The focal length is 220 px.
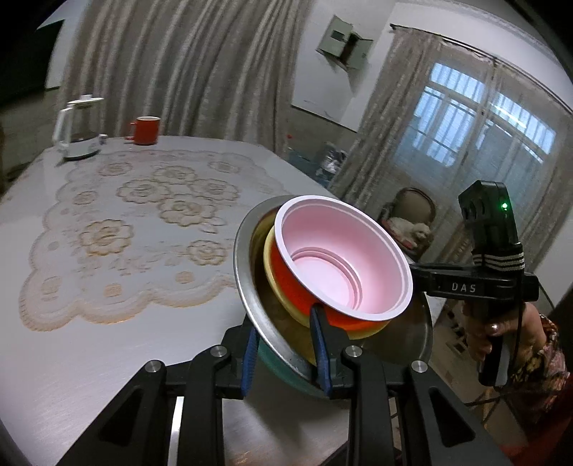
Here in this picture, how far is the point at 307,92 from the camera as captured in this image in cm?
205.7

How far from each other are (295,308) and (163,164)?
0.540 meters

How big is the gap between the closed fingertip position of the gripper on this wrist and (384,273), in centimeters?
9.9

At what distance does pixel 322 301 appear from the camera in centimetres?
11.0

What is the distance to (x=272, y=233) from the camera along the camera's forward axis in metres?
0.147

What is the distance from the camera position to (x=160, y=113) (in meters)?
1.315

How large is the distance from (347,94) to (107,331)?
10.565ft

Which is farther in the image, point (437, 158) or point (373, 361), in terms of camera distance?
point (437, 158)

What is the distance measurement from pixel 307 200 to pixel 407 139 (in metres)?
2.609

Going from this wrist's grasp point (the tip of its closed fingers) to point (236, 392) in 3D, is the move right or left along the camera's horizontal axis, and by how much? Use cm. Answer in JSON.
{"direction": "left", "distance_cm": 1.7}

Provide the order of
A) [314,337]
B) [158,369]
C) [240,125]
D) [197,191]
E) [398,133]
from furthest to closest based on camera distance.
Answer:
1. [398,133]
2. [240,125]
3. [197,191]
4. [314,337]
5. [158,369]

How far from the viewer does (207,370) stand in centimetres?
6.7

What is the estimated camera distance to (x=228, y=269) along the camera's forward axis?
0.287 meters

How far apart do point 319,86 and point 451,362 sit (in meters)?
3.164

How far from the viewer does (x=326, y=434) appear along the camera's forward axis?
0.508 ft

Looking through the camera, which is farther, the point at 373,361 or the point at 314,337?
the point at 314,337

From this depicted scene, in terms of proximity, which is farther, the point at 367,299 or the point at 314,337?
the point at 367,299

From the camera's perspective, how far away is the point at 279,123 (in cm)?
171.0

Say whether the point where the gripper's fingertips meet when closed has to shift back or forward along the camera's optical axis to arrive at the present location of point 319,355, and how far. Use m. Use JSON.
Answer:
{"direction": "back", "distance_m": 0.047}

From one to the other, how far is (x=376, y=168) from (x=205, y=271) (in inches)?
96.18

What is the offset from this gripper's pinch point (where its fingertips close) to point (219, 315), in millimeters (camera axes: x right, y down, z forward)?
(-72, 36, 96)

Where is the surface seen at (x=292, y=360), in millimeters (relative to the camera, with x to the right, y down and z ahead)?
(3, 50, 92)

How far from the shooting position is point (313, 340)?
0.320 ft

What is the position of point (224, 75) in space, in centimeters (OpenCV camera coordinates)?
(-50.6, -146.1, 136.0)

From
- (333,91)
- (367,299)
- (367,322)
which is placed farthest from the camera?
(333,91)

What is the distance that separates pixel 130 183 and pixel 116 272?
251 mm

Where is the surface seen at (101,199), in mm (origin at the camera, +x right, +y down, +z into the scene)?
(-336, -95, 291)
